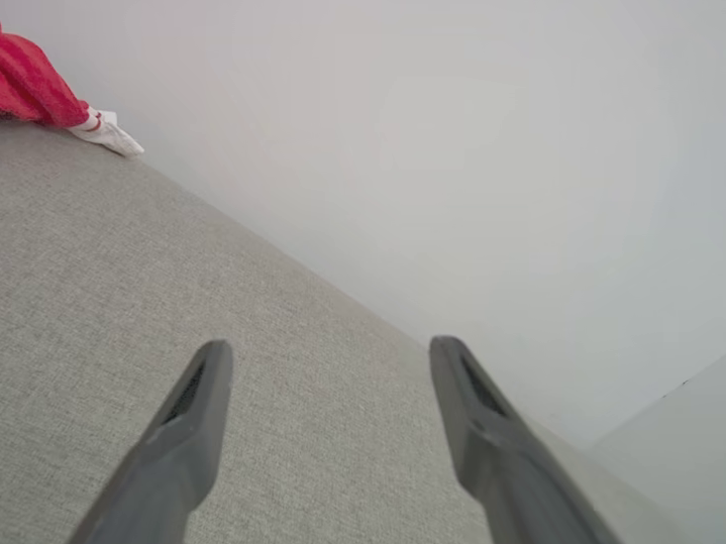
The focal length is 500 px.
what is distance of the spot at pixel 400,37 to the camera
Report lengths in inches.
approximately 20.4 in

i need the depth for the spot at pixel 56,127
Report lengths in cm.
approximately 37.1 cm

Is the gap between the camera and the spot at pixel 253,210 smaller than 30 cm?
no

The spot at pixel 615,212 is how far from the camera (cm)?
approximately 63.4 cm

